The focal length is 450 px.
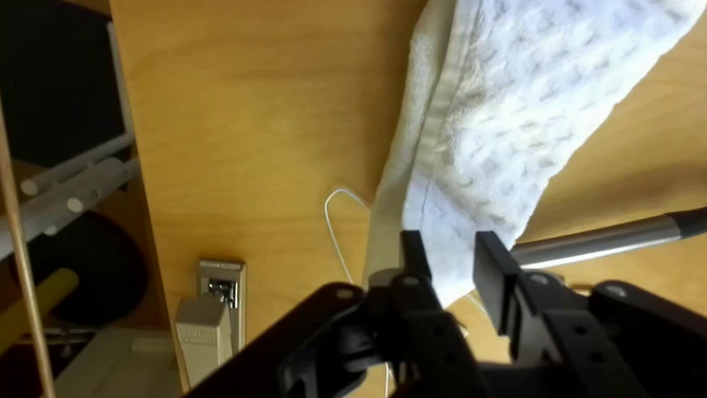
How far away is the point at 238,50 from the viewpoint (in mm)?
219

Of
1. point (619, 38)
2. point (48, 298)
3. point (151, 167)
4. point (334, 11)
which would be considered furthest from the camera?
point (48, 298)

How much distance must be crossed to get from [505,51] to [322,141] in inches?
3.86

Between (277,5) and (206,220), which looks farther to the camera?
(206,220)

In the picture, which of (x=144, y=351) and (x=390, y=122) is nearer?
(x=390, y=122)

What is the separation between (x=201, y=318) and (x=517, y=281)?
189mm

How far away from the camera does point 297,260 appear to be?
26.4 cm

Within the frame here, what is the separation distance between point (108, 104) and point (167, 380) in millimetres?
678

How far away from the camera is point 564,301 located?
115 millimetres

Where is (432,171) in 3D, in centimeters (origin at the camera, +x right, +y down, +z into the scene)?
(3.4, -1.2, 19.6)

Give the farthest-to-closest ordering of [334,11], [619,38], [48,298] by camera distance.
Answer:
[48,298] > [334,11] > [619,38]

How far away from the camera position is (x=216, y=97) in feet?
0.752

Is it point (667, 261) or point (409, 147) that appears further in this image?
point (667, 261)

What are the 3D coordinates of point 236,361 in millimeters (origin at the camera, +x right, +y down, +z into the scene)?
(-24, 34, 95)

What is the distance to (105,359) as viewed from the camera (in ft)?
3.894

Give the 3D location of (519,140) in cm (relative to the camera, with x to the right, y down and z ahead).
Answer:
(7.2, -2.5, 19.6)

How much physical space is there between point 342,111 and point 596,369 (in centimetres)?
17.0

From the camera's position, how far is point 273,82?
224 mm

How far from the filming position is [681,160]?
227mm

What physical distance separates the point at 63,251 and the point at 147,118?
118.4 centimetres

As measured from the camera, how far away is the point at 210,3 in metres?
0.211

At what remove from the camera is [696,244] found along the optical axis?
25.3cm

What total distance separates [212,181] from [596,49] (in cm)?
19.2
